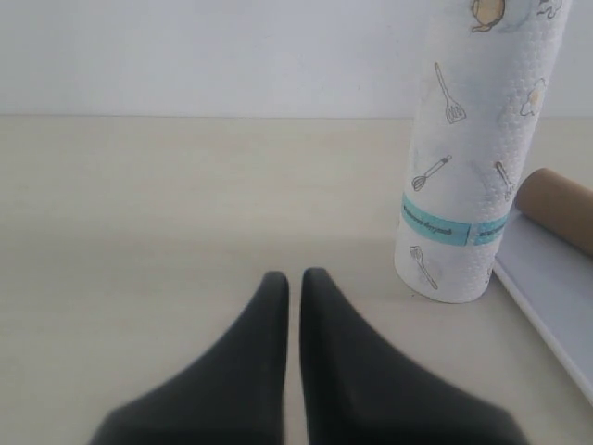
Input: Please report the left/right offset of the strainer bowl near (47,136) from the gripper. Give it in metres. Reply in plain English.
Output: I can't find the strainer bowl in this picture.
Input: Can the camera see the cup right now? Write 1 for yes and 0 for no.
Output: 0
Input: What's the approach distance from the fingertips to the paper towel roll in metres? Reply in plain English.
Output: About 0.190m, forward only.
